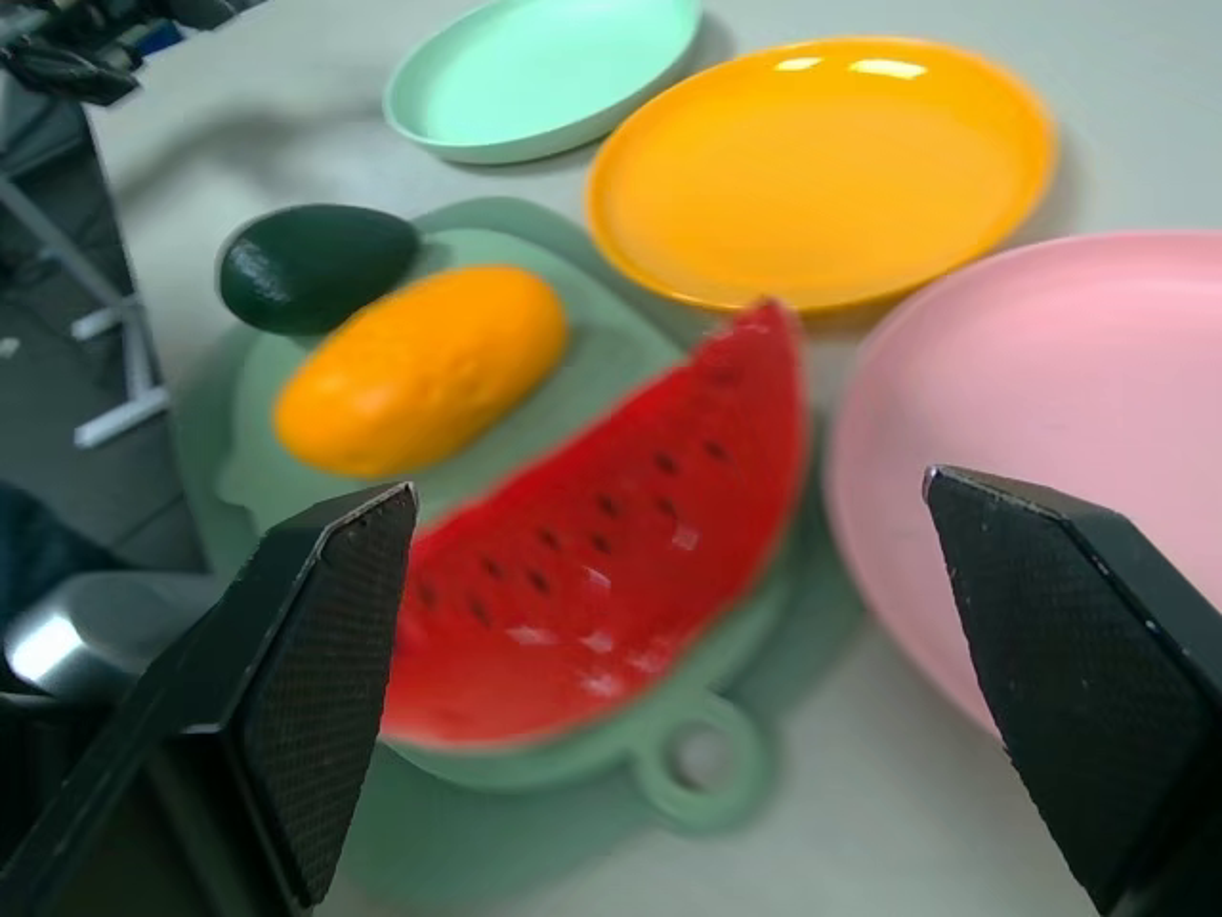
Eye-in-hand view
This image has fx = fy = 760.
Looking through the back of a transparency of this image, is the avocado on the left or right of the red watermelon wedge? right
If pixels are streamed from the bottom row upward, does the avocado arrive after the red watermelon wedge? yes
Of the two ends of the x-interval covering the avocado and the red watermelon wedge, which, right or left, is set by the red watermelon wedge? right
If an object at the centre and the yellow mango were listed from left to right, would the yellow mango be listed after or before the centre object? before
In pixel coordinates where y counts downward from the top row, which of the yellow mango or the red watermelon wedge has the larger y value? the red watermelon wedge
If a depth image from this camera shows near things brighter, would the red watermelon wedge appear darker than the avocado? no
